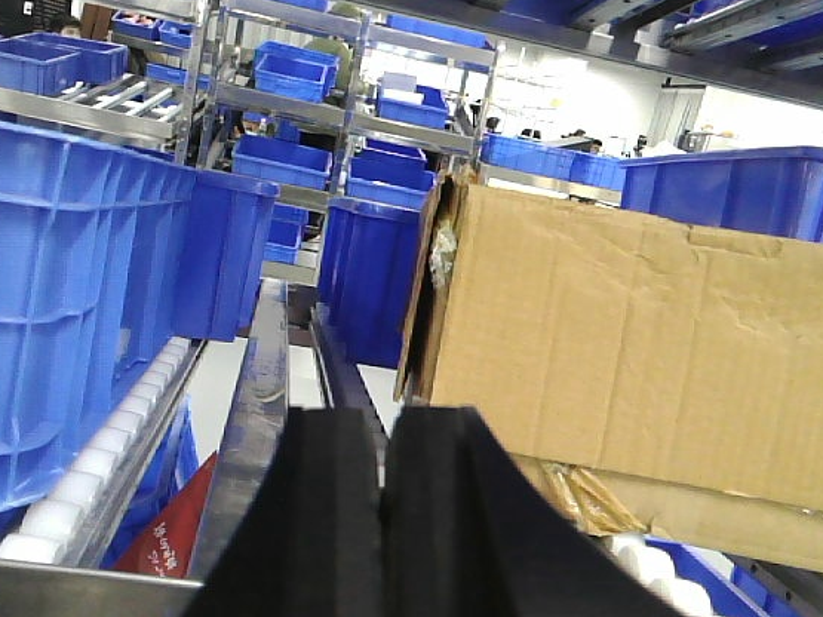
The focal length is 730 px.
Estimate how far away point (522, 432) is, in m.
0.432
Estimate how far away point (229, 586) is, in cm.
7.5
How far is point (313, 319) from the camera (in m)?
1.062
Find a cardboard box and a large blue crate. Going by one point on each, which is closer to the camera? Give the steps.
Cardboard box: at (648, 359), depth ≈ 43.3 cm
Large blue crate: at (42, 315), depth ≈ 31.0 cm
Compare the depths: 31.0 < 43.3
Answer: large blue crate
